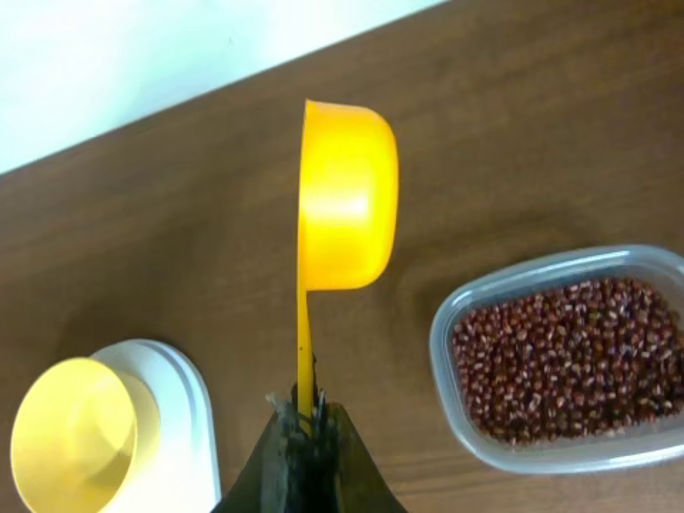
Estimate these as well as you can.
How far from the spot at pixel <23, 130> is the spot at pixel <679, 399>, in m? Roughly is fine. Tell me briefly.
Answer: Best guess: 0.64 meters.
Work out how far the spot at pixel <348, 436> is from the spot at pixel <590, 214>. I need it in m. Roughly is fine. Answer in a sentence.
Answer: The distance is about 0.35 meters.
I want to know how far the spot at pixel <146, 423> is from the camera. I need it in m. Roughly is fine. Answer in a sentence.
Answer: It's 0.34 meters away.
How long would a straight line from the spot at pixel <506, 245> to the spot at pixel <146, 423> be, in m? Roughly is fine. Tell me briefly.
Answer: Looks like 0.31 meters.
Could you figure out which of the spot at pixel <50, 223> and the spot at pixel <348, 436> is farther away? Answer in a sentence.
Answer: That's the spot at pixel <50, 223>.
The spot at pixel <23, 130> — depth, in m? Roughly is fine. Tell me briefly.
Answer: About 0.50 meters.
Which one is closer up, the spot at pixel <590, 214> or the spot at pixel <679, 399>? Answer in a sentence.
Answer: The closer one is the spot at pixel <679, 399>.
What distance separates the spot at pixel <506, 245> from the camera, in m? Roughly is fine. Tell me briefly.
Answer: 0.38 meters, roughly.
